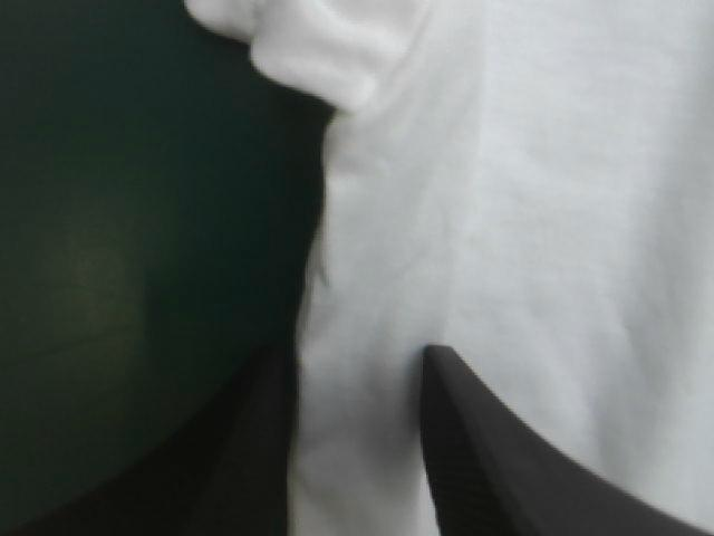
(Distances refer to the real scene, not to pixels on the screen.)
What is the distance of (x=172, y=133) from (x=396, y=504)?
0.328 ft

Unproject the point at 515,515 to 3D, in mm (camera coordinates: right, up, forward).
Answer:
(18, -30, 62)

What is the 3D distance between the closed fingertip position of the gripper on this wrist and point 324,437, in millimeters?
16

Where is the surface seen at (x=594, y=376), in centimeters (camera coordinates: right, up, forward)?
(5.9, -3.3, 13.6)

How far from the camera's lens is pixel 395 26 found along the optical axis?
4.29 inches

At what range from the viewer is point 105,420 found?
0.137m

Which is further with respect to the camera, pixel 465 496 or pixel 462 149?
pixel 462 149

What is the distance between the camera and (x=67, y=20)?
0.118 meters

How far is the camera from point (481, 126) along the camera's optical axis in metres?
0.125

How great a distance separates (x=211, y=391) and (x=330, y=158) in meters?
0.066

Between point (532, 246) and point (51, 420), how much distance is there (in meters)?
0.123

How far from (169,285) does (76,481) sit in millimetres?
57

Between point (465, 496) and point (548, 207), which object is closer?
point (465, 496)

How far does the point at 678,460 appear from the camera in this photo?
13.8cm

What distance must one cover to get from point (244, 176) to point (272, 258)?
20 millimetres

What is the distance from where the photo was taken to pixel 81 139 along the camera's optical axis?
4.81 inches

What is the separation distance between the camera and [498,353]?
131 millimetres

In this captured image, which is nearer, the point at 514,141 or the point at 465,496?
the point at 465,496

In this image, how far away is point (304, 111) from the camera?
0.404 ft

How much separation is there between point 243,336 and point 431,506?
0.203ft

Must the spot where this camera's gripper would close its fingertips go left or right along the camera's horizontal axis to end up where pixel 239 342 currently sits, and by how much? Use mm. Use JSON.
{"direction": "left", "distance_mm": 29}

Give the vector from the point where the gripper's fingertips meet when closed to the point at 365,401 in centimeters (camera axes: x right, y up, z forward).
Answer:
(0.1, -0.5, 0.5)

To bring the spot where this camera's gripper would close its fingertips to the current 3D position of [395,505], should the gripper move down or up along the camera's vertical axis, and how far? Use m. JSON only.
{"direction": "down", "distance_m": 0.031}

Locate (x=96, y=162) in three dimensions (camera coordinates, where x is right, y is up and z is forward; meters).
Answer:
(-0.057, 0.017, 0.123)

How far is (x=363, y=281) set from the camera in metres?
0.119
